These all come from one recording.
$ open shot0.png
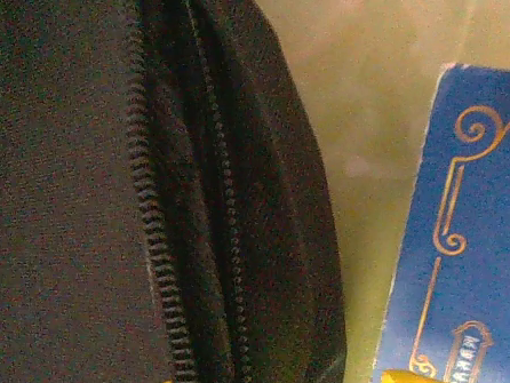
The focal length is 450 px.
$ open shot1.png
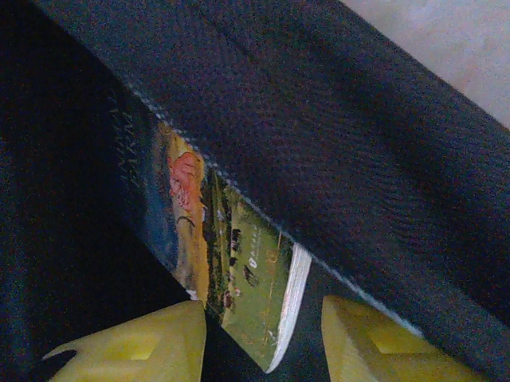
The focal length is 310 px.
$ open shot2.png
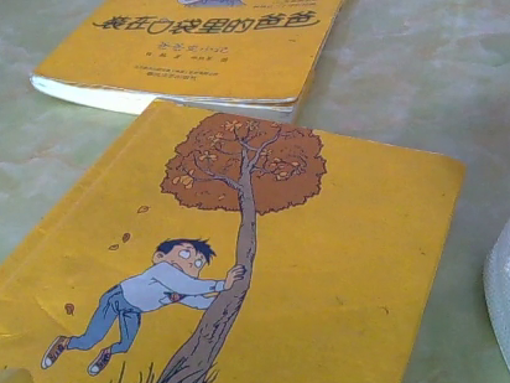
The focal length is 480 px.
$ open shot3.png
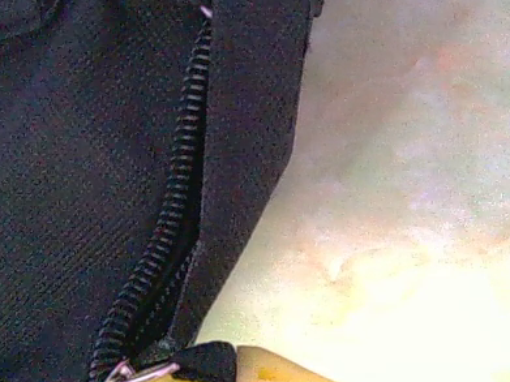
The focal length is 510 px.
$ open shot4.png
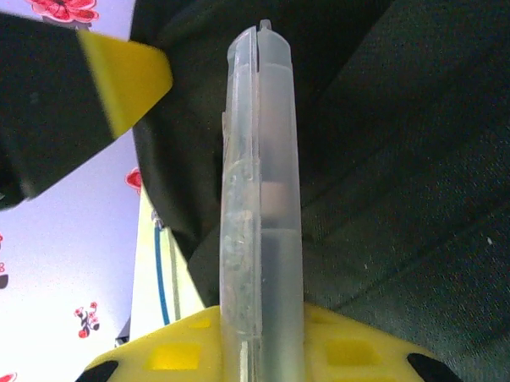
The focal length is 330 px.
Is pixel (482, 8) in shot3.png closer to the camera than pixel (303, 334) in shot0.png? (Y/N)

N

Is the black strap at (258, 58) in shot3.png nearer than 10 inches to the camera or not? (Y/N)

Y

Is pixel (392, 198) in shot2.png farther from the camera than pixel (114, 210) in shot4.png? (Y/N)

N

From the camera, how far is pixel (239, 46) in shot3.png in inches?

Roughly 5 inches

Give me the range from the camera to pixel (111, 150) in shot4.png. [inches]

Roughly 24 inches

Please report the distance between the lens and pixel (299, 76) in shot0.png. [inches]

Roughly 5 inches

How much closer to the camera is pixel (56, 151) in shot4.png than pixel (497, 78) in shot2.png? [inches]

5 inches

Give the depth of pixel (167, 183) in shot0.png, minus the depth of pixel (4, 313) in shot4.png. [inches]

-18 inches

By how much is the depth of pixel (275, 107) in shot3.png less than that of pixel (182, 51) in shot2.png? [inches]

5 inches

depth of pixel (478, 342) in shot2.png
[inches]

Roughly 6 inches

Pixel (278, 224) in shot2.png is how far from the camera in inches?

Roughly 7 inches

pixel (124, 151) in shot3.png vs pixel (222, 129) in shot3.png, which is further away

Pixel (124, 151) in shot3.png

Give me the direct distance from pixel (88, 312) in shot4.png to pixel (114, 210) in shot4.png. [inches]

Roughly 8 inches

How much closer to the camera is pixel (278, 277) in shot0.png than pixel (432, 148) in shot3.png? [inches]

2 inches

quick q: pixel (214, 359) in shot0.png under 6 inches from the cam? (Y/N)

Y

